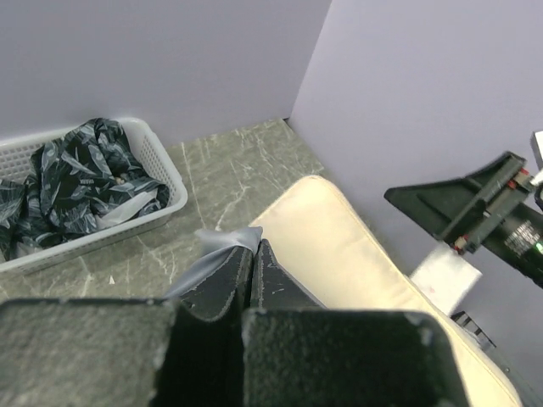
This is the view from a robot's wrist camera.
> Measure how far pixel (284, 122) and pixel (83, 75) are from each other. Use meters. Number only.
0.57
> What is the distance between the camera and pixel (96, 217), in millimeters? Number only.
587
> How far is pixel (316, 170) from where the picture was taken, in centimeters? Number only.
93
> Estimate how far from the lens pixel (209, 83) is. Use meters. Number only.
0.77
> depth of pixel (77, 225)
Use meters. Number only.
0.57
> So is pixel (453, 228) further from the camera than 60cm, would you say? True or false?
false
